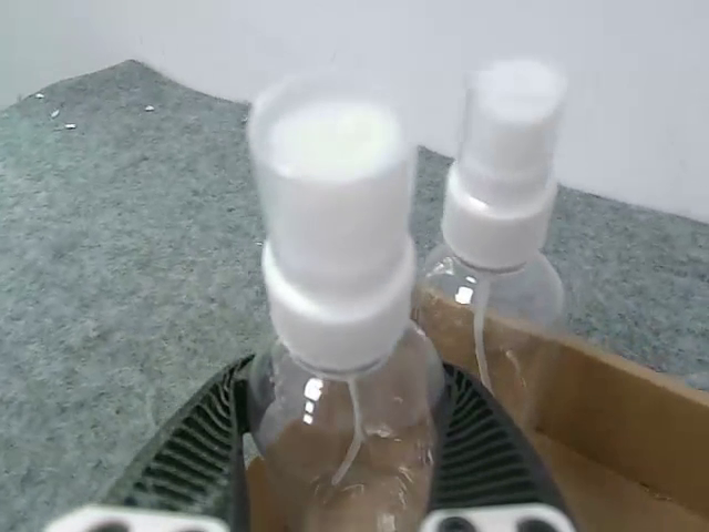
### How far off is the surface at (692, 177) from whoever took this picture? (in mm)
293

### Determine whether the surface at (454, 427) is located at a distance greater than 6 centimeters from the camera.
yes

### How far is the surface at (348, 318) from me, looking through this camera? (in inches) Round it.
3

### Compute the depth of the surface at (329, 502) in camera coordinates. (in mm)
110

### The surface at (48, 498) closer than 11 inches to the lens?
yes

